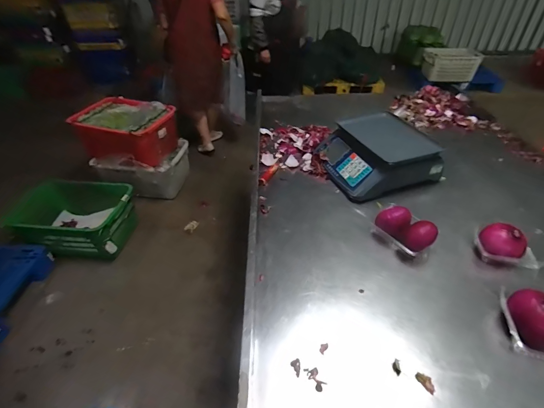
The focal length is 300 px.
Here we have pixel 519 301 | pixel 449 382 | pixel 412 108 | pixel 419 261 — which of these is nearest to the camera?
pixel 449 382

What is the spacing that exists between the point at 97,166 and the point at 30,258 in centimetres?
82.6

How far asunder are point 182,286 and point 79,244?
643 mm

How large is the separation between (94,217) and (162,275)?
32.06 inches

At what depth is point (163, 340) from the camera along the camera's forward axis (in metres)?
1.454

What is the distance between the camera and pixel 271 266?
2.555 feet

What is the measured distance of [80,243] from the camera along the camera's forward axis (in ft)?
5.792

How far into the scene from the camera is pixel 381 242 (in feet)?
2.806

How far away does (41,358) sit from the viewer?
1.447 metres

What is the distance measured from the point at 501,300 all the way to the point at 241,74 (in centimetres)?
260.0

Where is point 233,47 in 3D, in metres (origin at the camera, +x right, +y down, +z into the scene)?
(-0.317, -1.314, 2.559)

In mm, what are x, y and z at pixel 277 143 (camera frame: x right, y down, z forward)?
(23, -262, 1302)

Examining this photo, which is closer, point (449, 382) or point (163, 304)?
point (449, 382)

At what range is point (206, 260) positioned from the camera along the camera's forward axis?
185.7cm

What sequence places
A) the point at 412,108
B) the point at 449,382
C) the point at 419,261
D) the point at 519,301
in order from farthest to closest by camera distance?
the point at 412,108 → the point at 419,261 → the point at 519,301 → the point at 449,382

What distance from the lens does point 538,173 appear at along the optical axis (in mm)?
1108

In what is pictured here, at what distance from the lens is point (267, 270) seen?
77.1 cm

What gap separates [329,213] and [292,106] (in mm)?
800

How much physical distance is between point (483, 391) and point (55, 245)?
6.772 ft

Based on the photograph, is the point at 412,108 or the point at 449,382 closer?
the point at 449,382

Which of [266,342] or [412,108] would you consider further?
[412,108]

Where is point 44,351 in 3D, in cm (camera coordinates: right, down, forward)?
(-109.2, 70.8, 146.1)

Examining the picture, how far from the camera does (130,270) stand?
1.699m
